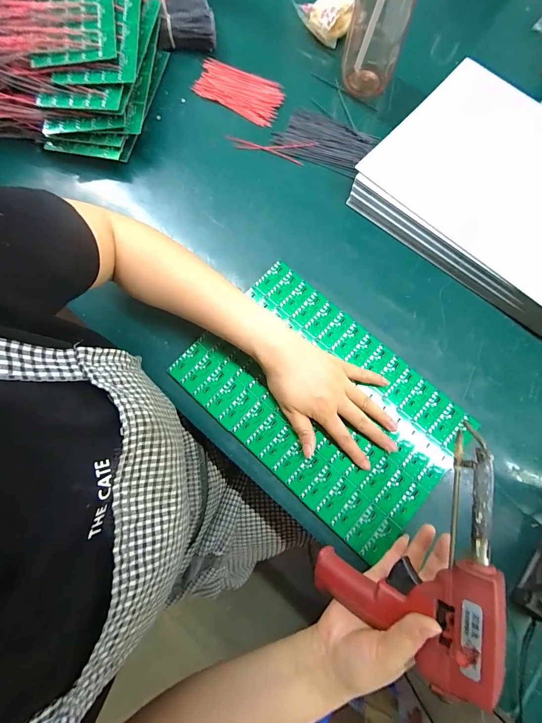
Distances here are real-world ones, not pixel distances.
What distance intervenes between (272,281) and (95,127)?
293 millimetres

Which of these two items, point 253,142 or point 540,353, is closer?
point 540,353

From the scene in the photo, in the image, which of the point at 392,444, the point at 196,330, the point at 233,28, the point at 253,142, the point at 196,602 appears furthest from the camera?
the point at 196,602

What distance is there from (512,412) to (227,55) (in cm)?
61.9

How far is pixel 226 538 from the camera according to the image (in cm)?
42.2

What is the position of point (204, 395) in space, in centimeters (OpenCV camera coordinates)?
(-7.5, 3.8, 36.1)

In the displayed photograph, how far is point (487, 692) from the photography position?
0.673ft

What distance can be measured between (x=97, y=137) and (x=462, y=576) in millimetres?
597

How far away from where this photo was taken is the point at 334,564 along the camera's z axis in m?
0.309

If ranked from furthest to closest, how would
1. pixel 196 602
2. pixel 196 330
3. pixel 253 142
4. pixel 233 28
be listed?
pixel 196 602 > pixel 233 28 > pixel 253 142 > pixel 196 330

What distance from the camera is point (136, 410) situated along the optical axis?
0.779ft

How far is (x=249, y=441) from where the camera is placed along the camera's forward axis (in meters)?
0.350

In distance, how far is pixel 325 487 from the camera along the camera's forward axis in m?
0.340

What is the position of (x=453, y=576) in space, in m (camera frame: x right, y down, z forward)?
(0.134, 0.159, 0.236)

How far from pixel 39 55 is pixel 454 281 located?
1.856 ft

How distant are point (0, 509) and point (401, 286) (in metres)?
0.415

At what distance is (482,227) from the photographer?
1.687 feet

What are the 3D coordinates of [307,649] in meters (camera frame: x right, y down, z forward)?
(0.032, 0.255, 0.283)

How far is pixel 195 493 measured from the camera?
14.88 inches

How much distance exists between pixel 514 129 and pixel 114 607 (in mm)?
671

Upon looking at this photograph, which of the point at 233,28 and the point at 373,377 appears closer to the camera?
the point at 373,377

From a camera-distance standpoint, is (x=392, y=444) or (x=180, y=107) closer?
(x=392, y=444)

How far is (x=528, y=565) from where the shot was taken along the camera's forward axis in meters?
0.321
